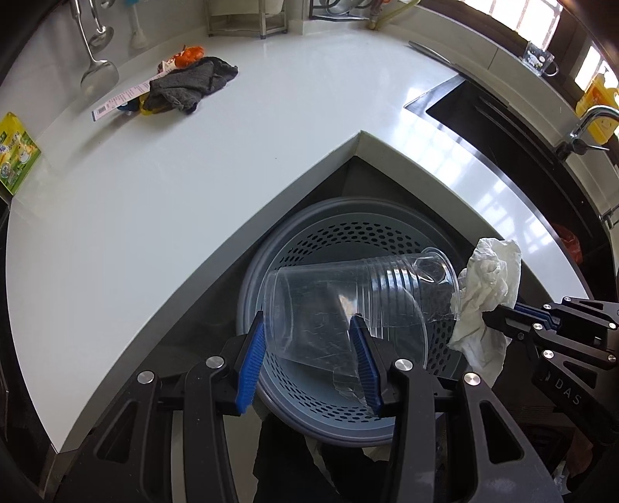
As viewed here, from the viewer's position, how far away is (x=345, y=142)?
205 millimetres

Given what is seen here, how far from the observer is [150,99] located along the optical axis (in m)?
0.201

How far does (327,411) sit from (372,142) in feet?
0.968

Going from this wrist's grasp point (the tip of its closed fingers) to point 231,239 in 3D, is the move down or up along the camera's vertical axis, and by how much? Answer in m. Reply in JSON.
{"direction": "up", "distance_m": 0.049}

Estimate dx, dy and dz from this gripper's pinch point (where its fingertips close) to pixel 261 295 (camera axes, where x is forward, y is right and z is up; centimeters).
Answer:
(10.6, -4.9, -0.2)

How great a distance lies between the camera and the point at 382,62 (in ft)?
1.025

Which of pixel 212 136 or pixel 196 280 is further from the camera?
pixel 212 136

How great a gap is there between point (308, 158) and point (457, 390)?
193mm

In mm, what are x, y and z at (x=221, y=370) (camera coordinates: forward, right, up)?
(72, -31, -39)

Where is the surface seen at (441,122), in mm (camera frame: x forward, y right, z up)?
(240, 174, 180)

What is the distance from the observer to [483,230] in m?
0.190

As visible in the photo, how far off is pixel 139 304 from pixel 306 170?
0.550 ft

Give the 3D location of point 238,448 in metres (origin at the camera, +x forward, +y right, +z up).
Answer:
(0.681, -0.281, -0.744)

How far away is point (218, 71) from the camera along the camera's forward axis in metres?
0.234

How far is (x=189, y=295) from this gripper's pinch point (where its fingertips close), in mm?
96

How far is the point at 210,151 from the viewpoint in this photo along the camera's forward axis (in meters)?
0.192

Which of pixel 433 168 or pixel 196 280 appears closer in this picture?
pixel 196 280

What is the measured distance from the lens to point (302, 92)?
239mm

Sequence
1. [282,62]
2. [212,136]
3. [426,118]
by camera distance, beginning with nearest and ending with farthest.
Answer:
1. [212,136]
2. [426,118]
3. [282,62]

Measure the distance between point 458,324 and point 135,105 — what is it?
1.491 ft

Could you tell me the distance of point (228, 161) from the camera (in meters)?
0.187

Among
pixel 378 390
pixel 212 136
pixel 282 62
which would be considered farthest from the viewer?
pixel 282 62

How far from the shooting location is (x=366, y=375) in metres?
0.082

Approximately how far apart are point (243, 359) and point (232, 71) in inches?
14.00

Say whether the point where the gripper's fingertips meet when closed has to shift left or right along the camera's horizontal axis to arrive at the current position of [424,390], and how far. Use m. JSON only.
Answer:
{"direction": "right", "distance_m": 0.036}

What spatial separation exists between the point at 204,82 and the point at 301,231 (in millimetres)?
240

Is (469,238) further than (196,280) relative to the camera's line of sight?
Yes
